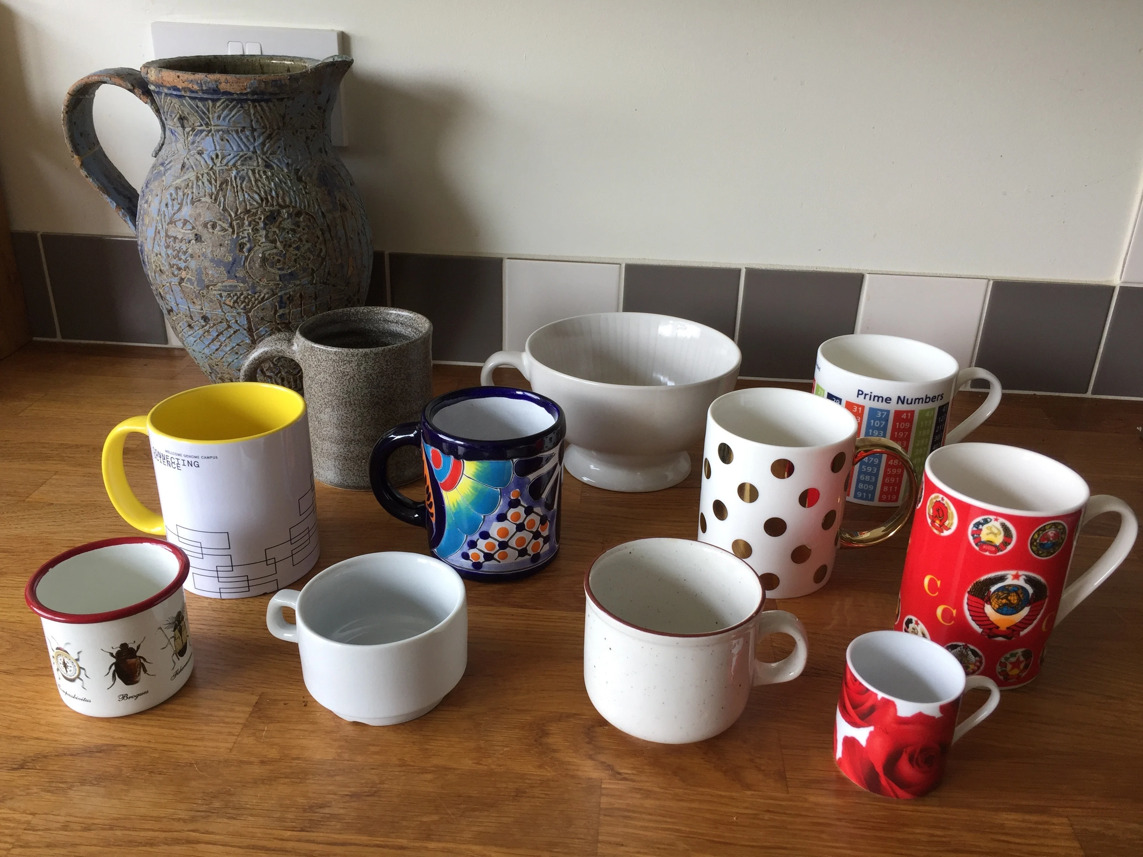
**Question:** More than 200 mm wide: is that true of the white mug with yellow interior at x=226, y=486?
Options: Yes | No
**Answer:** No

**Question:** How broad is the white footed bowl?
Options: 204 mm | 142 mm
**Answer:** 142 mm

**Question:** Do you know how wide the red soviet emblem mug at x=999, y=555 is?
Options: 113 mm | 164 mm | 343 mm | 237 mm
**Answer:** 113 mm

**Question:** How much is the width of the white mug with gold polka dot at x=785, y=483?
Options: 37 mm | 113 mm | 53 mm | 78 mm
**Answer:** 113 mm

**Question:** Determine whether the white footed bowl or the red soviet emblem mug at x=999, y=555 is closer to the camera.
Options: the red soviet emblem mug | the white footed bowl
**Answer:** the red soviet emblem mug

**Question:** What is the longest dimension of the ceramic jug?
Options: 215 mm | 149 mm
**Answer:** 215 mm

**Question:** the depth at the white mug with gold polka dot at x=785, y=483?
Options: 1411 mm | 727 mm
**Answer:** 727 mm

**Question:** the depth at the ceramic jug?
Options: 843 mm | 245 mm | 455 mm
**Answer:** 843 mm

